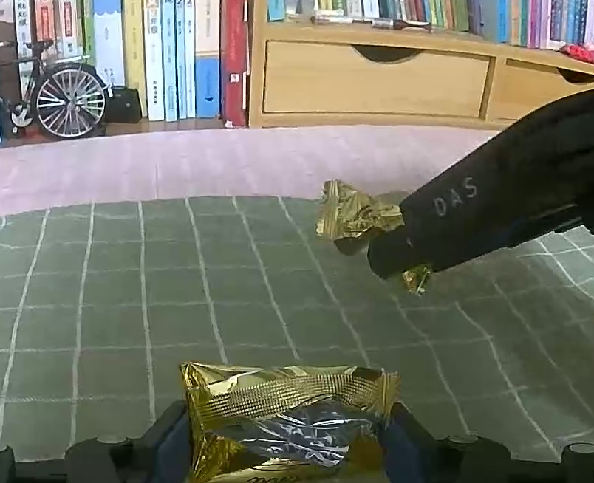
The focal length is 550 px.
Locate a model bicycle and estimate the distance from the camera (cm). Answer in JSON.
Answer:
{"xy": [29, 103], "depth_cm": 43.1}

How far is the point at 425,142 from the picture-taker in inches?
18.63

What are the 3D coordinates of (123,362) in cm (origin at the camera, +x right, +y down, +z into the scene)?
(-7.0, 4.8, 21.2)

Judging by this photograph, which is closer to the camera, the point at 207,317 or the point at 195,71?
the point at 207,317

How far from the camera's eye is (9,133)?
43.3 centimetres

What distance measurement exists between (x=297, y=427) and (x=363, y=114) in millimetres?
420

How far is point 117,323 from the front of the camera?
0.768 feet

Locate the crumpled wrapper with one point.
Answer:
(353, 218)

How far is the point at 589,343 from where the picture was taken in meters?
0.242

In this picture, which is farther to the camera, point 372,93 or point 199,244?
point 372,93

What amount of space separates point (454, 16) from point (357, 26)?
0.131 meters

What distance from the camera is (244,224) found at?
319mm

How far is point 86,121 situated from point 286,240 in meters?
0.252

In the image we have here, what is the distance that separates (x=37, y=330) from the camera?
0.223 metres

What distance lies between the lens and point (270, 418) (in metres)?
0.132

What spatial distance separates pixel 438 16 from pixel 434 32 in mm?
53

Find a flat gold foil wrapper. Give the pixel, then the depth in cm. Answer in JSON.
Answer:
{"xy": [287, 421], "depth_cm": 13.2}

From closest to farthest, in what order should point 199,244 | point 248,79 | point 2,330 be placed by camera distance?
1. point 2,330
2. point 199,244
3. point 248,79

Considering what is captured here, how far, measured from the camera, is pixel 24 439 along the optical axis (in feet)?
0.565

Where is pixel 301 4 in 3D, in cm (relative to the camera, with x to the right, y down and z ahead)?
(0.4, -22.6, 49.5)

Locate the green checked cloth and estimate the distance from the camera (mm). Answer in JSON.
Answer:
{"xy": [1, 316], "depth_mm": 229}
